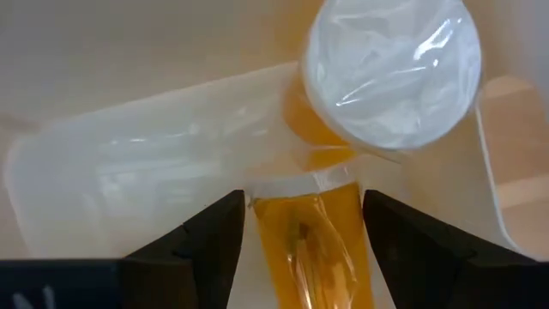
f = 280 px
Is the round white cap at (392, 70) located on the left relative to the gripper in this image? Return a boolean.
False
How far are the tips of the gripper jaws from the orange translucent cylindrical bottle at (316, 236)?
It's 0.013 m.
